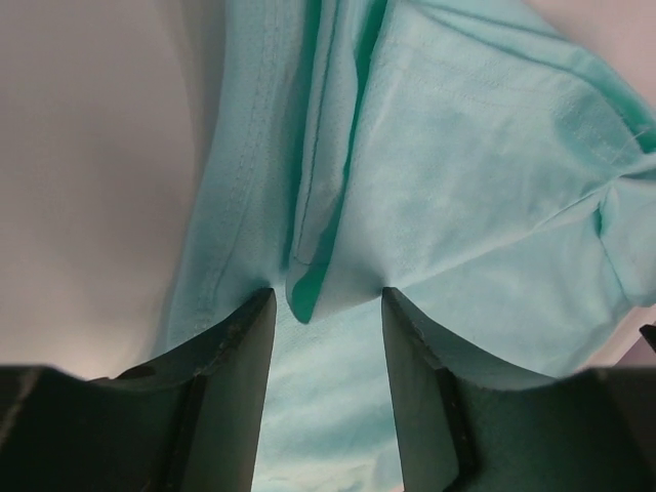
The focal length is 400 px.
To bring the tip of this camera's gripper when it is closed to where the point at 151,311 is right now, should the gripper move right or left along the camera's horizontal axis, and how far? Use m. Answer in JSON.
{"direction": "left", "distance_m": 0.057}

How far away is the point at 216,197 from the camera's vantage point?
0.117 metres

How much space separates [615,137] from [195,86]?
18.1 cm

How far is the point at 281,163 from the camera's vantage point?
0.120 m

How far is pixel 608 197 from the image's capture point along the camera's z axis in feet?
0.778

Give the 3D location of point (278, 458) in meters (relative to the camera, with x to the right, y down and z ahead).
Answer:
(-0.029, 0.114, 0.217)

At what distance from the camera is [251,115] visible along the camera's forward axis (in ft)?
0.351

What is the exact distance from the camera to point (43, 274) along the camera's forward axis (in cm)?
10.6

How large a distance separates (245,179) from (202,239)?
23 millimetres

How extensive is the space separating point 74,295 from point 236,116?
6.9 centimetres

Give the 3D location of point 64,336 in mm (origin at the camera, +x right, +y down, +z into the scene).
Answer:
(-81, 26, 119)

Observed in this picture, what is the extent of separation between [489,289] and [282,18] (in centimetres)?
20.3

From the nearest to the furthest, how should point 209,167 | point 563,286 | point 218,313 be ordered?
1. point 209,167
2. point 218,313
3. point 563,286

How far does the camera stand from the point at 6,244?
9.7 centimetres

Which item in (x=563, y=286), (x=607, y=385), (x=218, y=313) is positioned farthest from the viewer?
(x=563, y=286)

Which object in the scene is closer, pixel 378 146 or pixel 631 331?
pixel 378 146

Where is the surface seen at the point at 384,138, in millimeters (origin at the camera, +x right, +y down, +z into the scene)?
(17, -36, 130)

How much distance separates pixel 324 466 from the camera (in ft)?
0.793

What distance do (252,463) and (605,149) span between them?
19.7cm

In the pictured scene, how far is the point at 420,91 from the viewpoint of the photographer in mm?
130

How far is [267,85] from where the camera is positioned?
105 mm

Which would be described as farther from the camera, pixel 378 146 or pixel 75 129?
pixel 378 146

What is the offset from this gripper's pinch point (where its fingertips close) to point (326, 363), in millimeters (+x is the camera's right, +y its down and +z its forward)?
(-1, 38, 46)

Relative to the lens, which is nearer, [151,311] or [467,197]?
[151,311]

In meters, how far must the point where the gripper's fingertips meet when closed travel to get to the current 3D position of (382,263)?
0.025

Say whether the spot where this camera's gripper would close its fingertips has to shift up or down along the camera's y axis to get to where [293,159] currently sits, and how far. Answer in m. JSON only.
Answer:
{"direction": "up", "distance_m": 0.045}

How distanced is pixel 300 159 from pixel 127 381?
0.079 m
